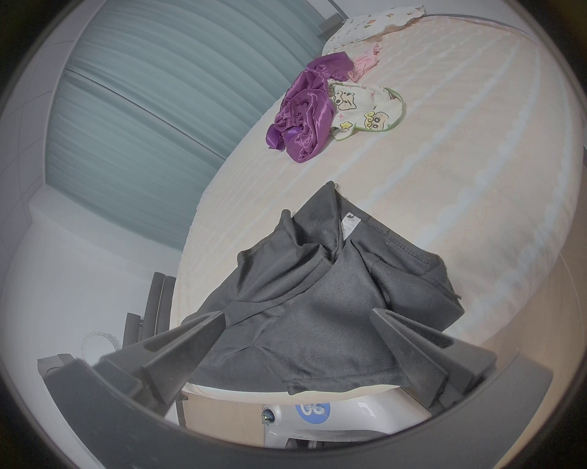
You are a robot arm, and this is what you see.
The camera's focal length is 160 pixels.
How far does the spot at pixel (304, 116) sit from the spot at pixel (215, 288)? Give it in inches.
Approximately 16.7 in.
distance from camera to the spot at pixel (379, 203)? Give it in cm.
Approximately 16.1 cm.
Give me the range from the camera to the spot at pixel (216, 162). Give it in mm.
Close to 1479 mm.
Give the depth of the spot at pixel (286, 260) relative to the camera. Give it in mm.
Around 189 mm.
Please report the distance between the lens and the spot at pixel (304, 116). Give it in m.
0.256 m, roughly.
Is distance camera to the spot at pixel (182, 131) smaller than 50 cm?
no
